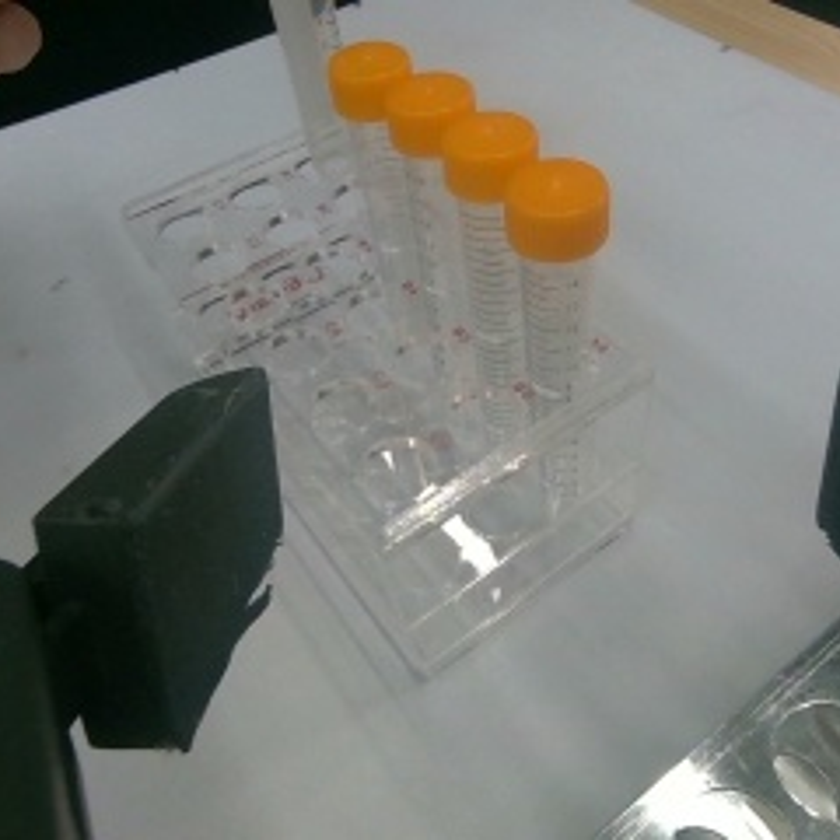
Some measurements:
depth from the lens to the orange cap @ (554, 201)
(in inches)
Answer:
5.7
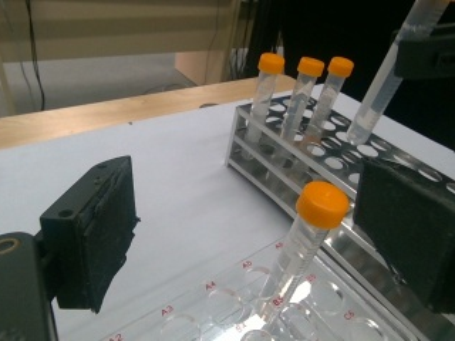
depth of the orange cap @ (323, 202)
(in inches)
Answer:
5.3
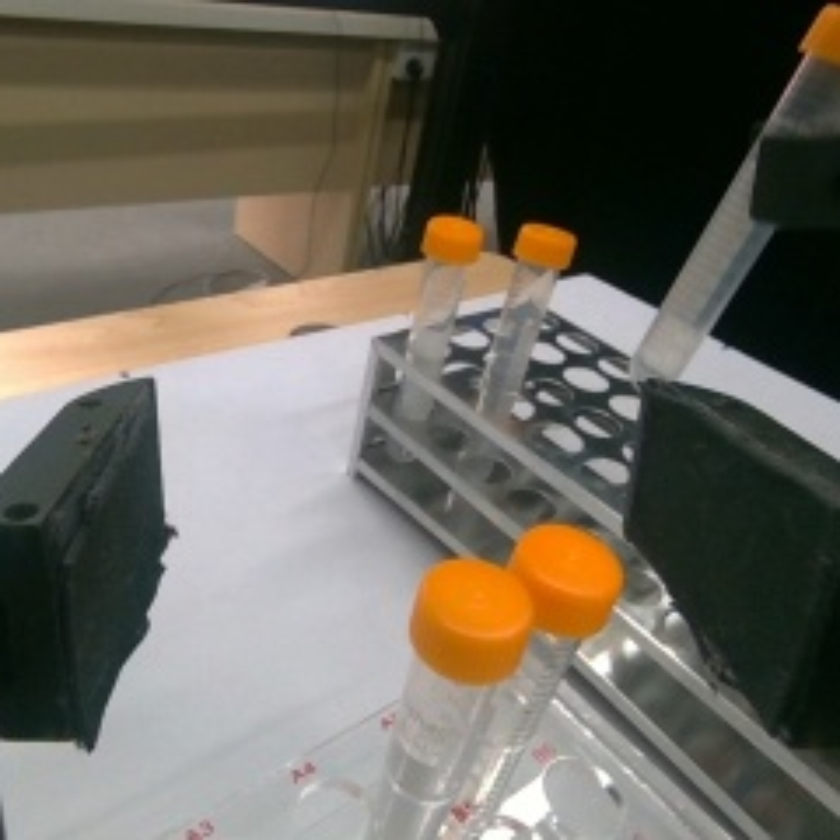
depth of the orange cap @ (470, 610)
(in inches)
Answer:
5.2
